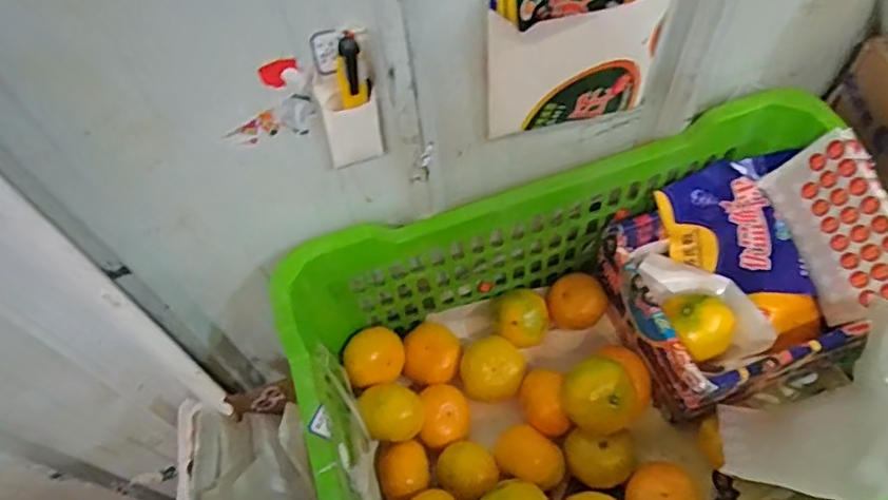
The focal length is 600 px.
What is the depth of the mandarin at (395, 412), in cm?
52.3
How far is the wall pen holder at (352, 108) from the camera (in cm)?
37.7
